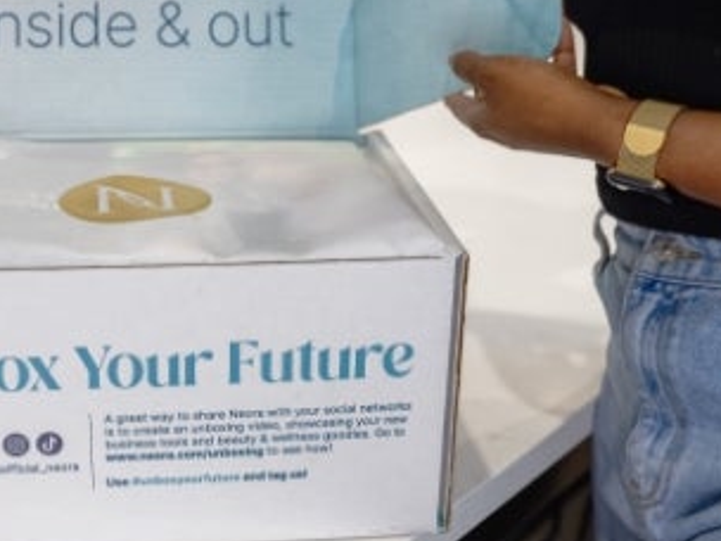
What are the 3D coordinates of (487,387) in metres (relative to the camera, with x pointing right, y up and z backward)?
(0.09, -0.09, -0.93)

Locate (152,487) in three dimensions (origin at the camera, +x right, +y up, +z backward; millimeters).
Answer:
(-117, -122, -688)

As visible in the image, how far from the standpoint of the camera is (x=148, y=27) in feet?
2.39

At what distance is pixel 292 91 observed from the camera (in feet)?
2.47

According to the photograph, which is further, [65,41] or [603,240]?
[603,240]

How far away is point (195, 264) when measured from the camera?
0.61 metres

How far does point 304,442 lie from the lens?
69 cm

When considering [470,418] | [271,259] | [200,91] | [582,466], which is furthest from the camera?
[582,466]

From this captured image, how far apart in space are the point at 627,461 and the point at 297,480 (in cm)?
26

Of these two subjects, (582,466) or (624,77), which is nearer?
(624,77)

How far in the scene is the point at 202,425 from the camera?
67 centimetres

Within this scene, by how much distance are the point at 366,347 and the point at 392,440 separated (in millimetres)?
69

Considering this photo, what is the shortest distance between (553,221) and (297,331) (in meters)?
0.66

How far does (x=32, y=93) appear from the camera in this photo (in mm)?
732

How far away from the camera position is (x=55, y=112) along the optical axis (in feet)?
2.43

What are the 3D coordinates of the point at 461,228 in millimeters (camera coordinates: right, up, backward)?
(100, 42, -1233)

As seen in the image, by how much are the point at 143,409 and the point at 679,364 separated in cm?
35

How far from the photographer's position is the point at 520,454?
2.80 feet

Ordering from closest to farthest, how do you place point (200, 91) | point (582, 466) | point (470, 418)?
point (200, 91)
point (470, 418)
point (582, 466)

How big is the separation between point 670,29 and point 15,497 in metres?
0.50

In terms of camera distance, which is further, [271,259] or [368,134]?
[368,134]

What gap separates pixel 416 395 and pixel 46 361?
0.66 ft

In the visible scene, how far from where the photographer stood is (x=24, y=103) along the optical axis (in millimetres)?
734
